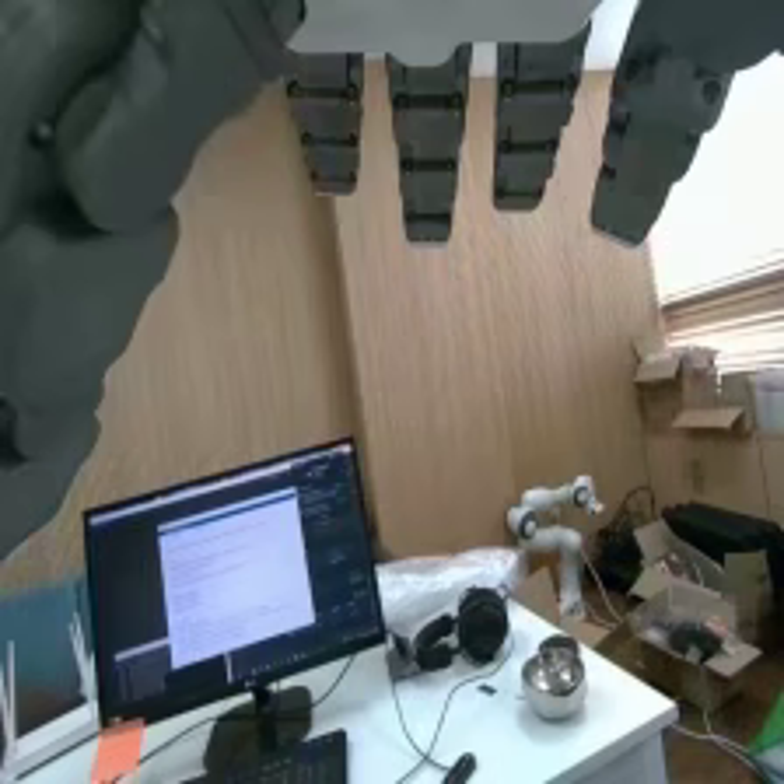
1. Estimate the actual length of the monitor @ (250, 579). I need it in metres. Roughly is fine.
It measures roughly 0.52 metres.
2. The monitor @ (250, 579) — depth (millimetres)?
Close to 945 millimetres.
